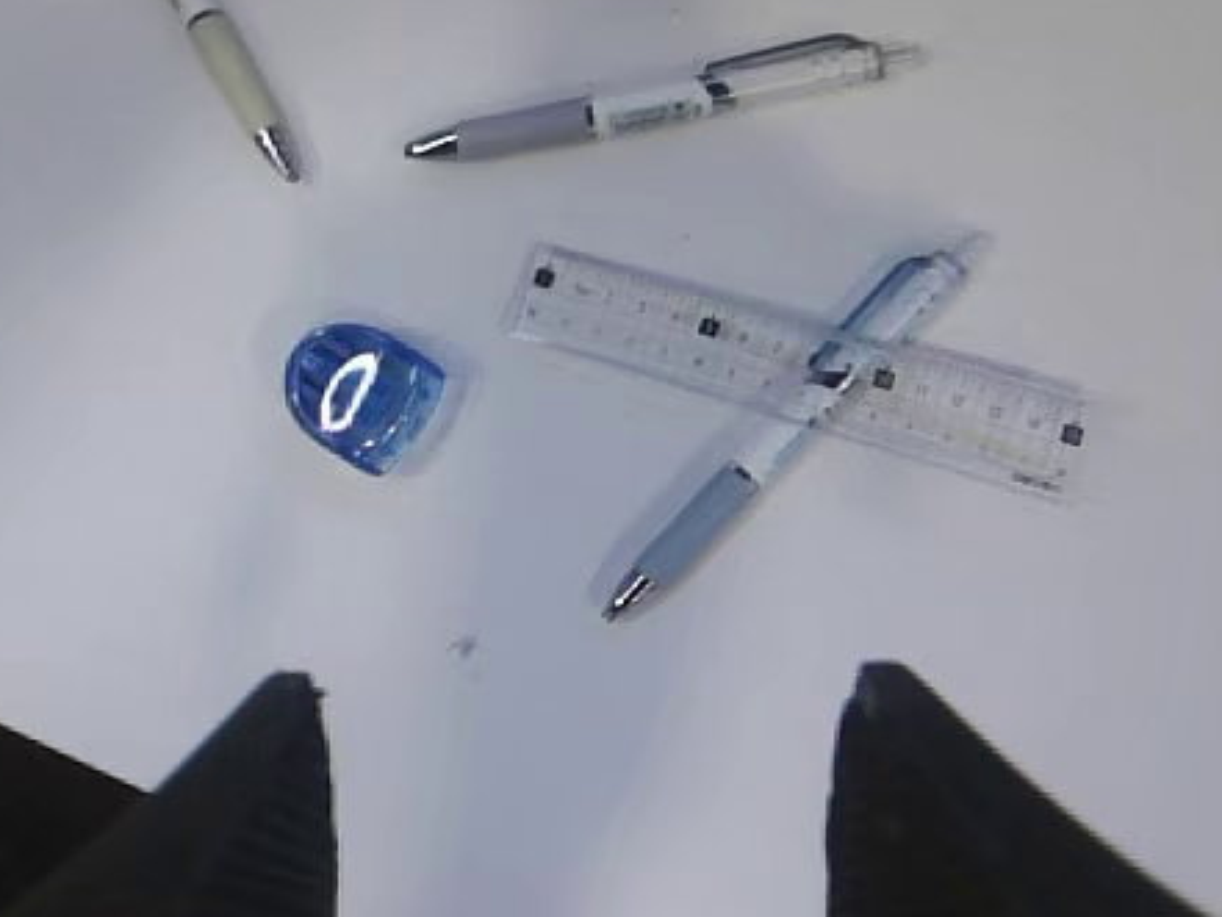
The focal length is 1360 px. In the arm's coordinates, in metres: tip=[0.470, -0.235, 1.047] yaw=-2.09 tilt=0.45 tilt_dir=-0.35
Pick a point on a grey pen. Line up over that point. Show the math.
Grey pen: at (915, 292)
Where the gripper would land: (628, 526)
Error right in the picture ~ 0.080 m
Error up in the picture ~ 0.064 m
Picture right, in the arm's axes = (cos(yaw), sin(yaw)) = (cos(-2.09), sin(-2.09)) = (-0.496, -0.868)
Picture up, in the arm's axes = (-sin(yaw), cos(yaw)) = (0.868, -0.496)
Move = error right * picture right + error up * picture up = 0.080 * (-0.496, -0.868) + 0.064 * (0.868, -0.496) = (0.016, -0.101) m
Target = tip + move = (0.470, -0.235) + (0.016, -0.101) = (0.486, -0.336) m
Length of the move = sqrt(0.016**2 + (-0.101)**2) = 0.102 m
Lined up before the move (within 0.02 m)? 0.102 >= 0.02, so no
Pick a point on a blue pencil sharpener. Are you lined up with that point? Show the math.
Blue pencil sharpener: at (361, 389)
Where the gripper would land: (628, 526)
Error right in the picture ~ -0.072 m
Error up in the picture ~ 0.039 m
Picture right, in the arm's axes = (cos(yaw), sin(yaw)) = (cos(-2.09), sin(-2.09)) = (-0.496, -0.868)
Picture up, in the arm's axes = (-sin(yaw), cos(yaw)) = (0.868, -0.496)
Move = error right * picture right + error up * picture up = -0.072 * (-0.496, -0.868) + 0.039 * (0.868, -0.496) = (0.070, 0.043) m
Target = tip + move = (0.470, -0.235) + (0.070, 0.043) = (0.540, -0.192) m
Length of the move = sqrt(0.070**2 + 0.043**2) = 0.082 m
Lined up (within 0.02 m)? 0.082 >= 0.02, so no
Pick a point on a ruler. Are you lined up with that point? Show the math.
Ruler: at (987, 419)
Where the gripper would land: (628, 526)
Error right in the picture ~ 0.098 m
Error up in the picture ~ 0.030 m
Picture right, in the arm's axes = (cos(yaw), sin(yaw)) = (cos(-2.09), sin(-2.09)) = (-0.496, -0.868)
Picture up, in the arm's axes = (-sin(yaw), cos(yaw)) = (0.868, -0.496)
Move = error right * picture right + error up * picture up = 0.098 * (-0.496, -0.868) + 0.030 * (0.868, -0.496) = (-0.023, -0.100) m
Target = tip + move = (0.470, -0.235) + (-0.023, -0.100) = (0.447, -0.335) m
Length of the move = sqrt((-0.023)**2 + (-0.100)**2) = 0.103 m
Lined up (within 0.02 m)? 0.103 >= 0.02, so no
